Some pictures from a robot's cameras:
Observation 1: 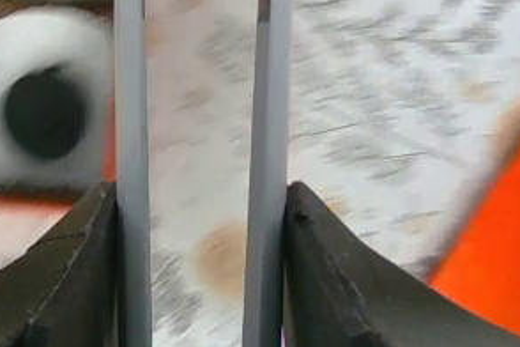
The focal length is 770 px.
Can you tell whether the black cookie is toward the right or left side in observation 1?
Left
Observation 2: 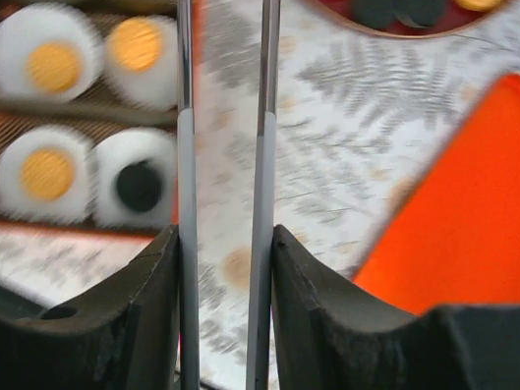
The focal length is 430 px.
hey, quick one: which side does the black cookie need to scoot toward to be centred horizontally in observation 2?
Right
